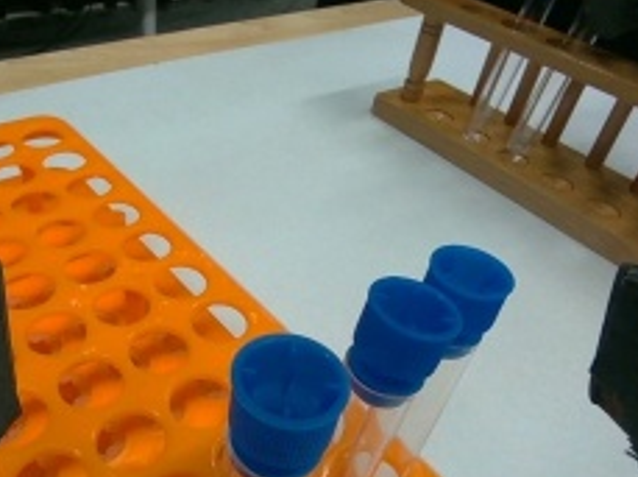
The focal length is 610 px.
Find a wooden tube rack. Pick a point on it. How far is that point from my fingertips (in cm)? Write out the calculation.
Where the fingertips would meet: at (297, 303), depth ≈ 11.4 cm
Wooden tube rack: at (603, 207), depth ≈ 33.9 cm
Ahead = object depth − fingertip depth = 33.9 − 11.4 = 22.5 cm
Right of the fingertips ≈ 19.2 cm
Down from the fingertips ≈ -3.9 cm
Total distance = √(ahead² + right² + down²) = √(22.5² + 19.2² + (-3.9)²) = 29.8 cm
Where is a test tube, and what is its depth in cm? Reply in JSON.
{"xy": [288, 400], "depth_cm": 8.3}
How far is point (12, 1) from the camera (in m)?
2.06
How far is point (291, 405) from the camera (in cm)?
8.3
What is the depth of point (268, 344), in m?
0.09
